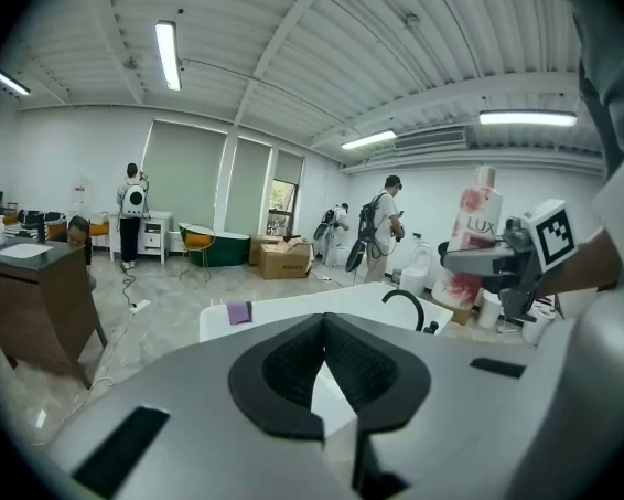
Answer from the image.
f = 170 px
(1) Find any tub and give the pixel. Write N/A for anything that's not in the picture.
Solution: (221, 250)
(2) Locate a held bottle and estimate the distance from the camera (m). Write N/A for anything that's not in the picture.
Solution: (474, 235), 0.16 meters
